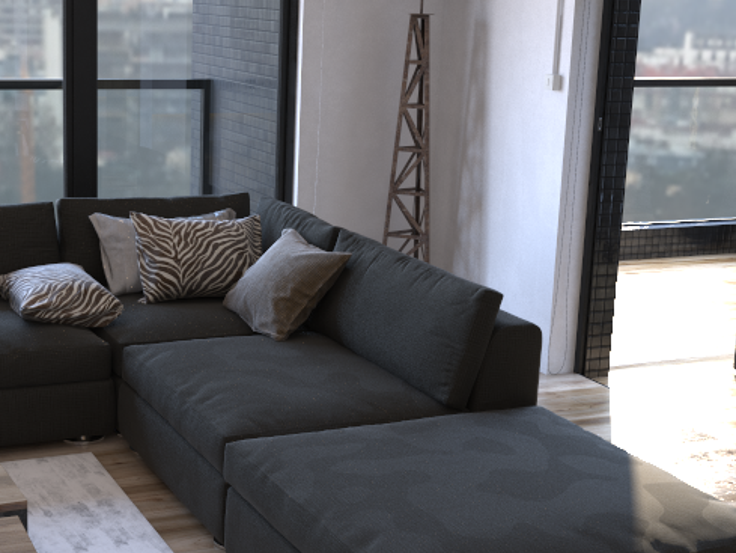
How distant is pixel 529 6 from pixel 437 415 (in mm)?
2228

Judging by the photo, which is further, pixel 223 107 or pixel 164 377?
pixel 223 107

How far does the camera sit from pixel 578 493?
124 inches

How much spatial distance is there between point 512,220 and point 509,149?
0.97 feet

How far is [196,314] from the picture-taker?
4.64 m

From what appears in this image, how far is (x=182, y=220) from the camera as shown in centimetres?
486

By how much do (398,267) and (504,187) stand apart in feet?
5.13

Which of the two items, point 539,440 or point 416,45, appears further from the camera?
point 416,45

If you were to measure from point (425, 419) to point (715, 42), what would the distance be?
40559mm

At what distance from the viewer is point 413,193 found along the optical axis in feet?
19.1

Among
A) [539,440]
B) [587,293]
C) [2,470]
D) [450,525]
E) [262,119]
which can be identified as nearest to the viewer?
[450,525]

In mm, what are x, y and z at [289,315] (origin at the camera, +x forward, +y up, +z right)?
(4408, -130, -260)

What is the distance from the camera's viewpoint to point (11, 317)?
14.7 ft

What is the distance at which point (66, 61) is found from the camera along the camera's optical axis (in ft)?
17.6

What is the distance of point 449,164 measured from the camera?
238 inches

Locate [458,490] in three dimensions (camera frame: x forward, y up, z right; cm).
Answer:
(312, -50, 21)

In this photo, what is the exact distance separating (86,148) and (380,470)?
2.72 meters

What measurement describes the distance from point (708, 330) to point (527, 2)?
1961 mm

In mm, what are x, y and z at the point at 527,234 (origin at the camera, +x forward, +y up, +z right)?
(5529, 173, 650)

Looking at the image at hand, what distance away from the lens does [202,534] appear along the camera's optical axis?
3728mm

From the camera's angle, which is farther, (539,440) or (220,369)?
(220,369)

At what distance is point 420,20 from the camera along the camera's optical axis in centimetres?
575

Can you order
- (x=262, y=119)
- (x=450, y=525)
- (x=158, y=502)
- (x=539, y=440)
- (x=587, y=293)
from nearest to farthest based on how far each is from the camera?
(x=450, y=525), (x=539, y=440), (x=158, y=502), (x=587, y=293), (x=262, y=119)
